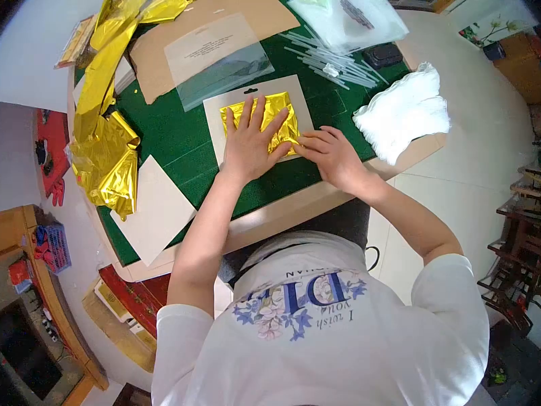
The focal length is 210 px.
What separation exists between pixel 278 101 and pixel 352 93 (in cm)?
15.8

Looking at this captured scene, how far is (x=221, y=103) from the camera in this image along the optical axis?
36.2 centimetres

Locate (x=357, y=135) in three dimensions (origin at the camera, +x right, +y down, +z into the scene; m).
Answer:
(0.172, -0.134, 0.371)

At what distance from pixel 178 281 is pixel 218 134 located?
0.892 ft

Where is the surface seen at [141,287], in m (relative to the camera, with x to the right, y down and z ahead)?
(-0.415, 0.274, 0.535)

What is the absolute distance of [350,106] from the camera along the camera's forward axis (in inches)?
14.48

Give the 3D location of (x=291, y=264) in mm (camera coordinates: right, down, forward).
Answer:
(35, 104, 341)

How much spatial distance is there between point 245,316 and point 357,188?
10.38 inches

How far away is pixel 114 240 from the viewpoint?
1.323 ft

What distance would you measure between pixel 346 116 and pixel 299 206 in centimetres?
20.4

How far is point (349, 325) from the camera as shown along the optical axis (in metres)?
0.189

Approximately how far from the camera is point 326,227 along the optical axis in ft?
1.607

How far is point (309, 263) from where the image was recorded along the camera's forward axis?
333mm

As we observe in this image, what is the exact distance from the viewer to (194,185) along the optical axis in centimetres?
38.8

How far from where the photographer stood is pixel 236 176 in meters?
0.333

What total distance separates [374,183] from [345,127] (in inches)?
5.10

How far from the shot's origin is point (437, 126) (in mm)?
346

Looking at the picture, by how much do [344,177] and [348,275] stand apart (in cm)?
15.7
